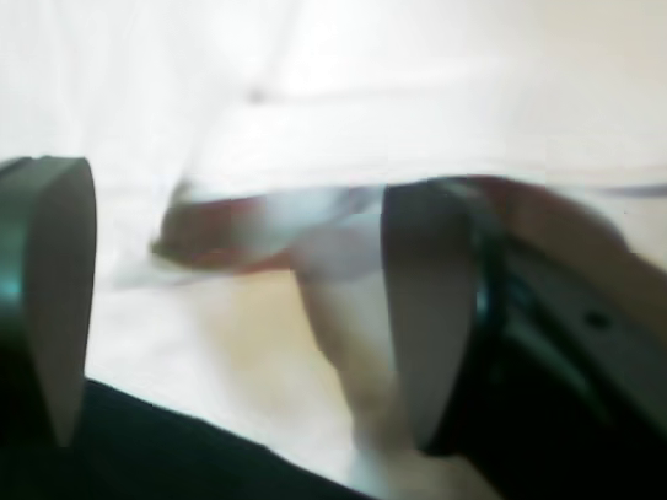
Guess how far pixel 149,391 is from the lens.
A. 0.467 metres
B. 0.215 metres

B

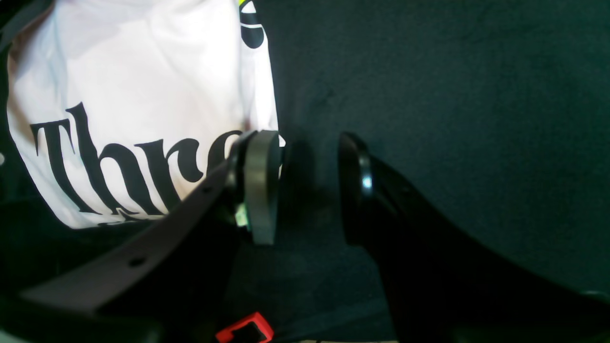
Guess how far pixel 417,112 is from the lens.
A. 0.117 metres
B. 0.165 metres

B

